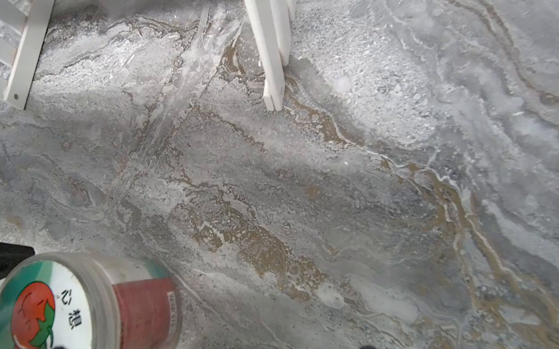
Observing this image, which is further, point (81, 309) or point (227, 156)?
point (227, 156)

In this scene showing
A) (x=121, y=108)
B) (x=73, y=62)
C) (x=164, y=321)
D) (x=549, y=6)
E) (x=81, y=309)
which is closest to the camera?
(x=81, y=309)

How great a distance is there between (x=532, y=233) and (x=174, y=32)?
0.297 metres

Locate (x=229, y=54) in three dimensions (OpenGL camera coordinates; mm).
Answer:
(-46, 97, -260)

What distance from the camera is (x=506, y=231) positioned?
19.9cm

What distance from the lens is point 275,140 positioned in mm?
233

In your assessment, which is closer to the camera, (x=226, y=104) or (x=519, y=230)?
(x=519, y=230)

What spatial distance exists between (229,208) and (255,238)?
1.16 inches

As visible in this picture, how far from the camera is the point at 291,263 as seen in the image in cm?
20.6

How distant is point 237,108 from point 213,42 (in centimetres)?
6.8

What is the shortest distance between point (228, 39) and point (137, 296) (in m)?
0.212

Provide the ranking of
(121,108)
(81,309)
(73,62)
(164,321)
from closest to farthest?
1. (81,309)
2. (164,321)
3. (121,108)
4. (73,62)

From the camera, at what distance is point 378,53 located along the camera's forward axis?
0.241m

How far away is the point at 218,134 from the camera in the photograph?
0.241 m

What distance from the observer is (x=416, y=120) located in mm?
224

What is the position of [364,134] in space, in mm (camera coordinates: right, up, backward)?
(56, 25, -226)

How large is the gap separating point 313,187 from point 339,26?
121mm

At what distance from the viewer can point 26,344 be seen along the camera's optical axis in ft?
0.405

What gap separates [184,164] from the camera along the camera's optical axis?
23.8 cm

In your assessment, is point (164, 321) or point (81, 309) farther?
point (164, 321)

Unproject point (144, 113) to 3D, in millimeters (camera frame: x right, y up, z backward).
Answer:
(-126, 53, -257)

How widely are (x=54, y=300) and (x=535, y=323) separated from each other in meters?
0.256

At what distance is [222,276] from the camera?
20.9 cm
